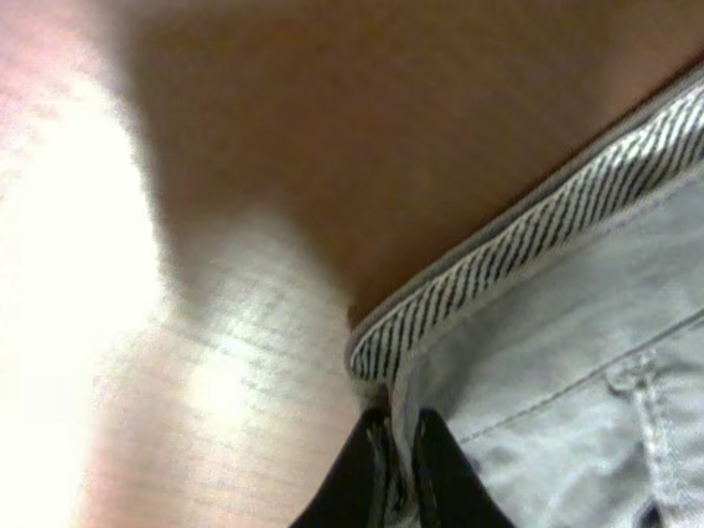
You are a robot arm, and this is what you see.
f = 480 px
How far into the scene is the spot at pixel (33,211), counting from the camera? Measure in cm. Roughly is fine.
Depth: 8 cm.
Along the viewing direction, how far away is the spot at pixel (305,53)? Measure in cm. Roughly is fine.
Maybe 7 cm.
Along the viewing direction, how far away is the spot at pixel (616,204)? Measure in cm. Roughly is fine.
Roughly 9 cm from the viewpoint.
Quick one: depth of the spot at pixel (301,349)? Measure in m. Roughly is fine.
Depth: 0.10 m.
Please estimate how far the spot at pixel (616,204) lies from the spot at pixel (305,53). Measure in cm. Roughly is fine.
Estimated: 7 cm.
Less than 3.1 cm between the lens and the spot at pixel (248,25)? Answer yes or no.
No.
